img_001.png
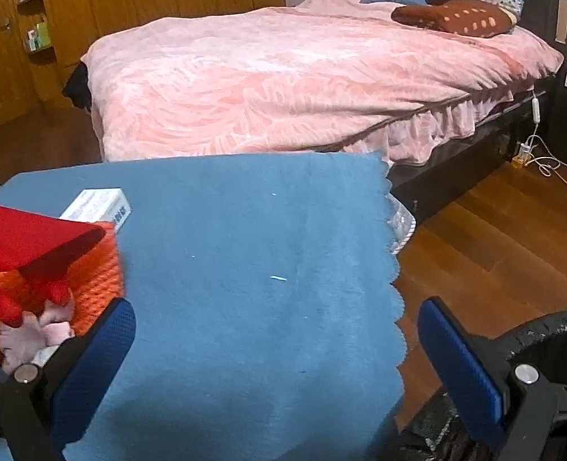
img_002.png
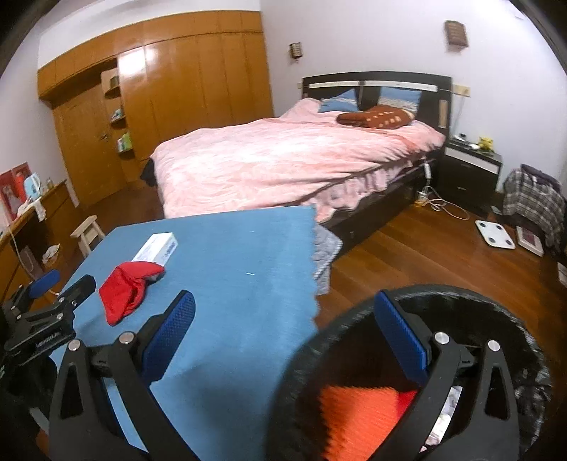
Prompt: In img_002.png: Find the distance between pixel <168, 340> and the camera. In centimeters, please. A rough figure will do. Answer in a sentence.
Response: Pixel <168, 340> sits 7 centimeters from the camera.

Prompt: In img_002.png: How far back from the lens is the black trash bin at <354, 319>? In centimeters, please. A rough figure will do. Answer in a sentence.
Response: The camera sees the black trash bin at <354, 319> at a depth of 21 centimeters.

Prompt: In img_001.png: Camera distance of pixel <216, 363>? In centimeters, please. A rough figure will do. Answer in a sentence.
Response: As far as I can tell, pixel <216, 363> is 22 centimeters from the camera.

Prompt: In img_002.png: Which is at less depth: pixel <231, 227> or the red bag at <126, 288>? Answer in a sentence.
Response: Of pixel <231, 227> and the red bag at <126, 288>, the one in front from the camera's view is the red bag at <126, 288>.

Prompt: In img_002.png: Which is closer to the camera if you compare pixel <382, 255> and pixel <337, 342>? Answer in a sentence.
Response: Of pixel <337, 342> and pixel <382, 255>, the one nearer the lens is pixel <337, 342>.

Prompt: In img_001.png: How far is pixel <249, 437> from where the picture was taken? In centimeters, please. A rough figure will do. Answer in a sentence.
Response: The image puts pixel <249, 437> at a depth of 17 centimeters.

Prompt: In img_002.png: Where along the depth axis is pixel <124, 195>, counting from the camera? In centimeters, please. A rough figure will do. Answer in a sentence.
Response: The range from the camera to pixel <124, 195> is 244 centimeters.

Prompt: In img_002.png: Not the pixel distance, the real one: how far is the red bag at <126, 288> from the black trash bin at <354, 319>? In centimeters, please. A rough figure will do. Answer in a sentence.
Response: A straight line from the red bag at <126, 288> to the black trash bin at <354, 319> would be 34 centimeters long.

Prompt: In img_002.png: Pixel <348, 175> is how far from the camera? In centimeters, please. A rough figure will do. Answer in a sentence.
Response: The estimated depth of pixel <348, 175> from the camera is 84 centimeters.

